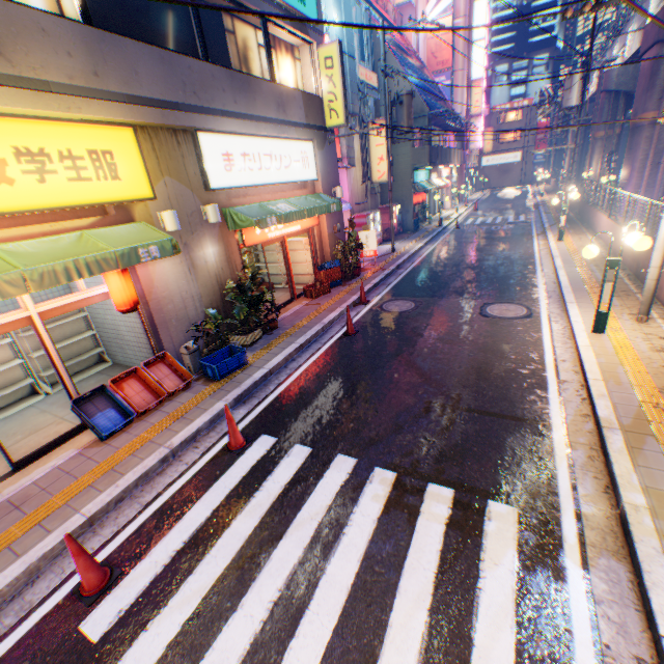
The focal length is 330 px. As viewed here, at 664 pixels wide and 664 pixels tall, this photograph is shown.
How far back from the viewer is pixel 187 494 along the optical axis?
500 centimetres

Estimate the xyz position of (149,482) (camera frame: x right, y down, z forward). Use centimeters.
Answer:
(-290, 240, 528)

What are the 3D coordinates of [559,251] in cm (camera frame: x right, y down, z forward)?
(979, -346, 1427)

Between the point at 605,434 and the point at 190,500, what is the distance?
612 centimetres

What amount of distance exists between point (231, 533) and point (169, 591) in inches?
33.0

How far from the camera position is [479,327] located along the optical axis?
29.5 ft

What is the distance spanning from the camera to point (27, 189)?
5.27 m

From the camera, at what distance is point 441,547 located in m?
3.84

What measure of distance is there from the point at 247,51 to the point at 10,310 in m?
9.38

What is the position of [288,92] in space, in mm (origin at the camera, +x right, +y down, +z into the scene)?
(-1369, -7603, 10555)

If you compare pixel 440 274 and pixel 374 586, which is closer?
pixel 374 586

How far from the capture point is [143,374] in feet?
23.3

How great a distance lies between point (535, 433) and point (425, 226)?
23292 millimetres

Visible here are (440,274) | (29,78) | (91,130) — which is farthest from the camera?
(440,274)

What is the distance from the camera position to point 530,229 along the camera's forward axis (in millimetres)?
20641

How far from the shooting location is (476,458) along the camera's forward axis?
4.95 meters

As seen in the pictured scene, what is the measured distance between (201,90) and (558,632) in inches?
429

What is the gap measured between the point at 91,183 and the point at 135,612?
6649mm

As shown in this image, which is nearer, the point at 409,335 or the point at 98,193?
the point at 98,193

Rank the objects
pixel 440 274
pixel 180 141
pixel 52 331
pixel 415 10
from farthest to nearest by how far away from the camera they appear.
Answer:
pixel 415 10 > pixel 440 274 > pixel 52 331 > pixel 180 141

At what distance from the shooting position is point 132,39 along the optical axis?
6441mm

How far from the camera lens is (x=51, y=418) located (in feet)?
23.1

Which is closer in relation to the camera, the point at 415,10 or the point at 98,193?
the point at 98,193
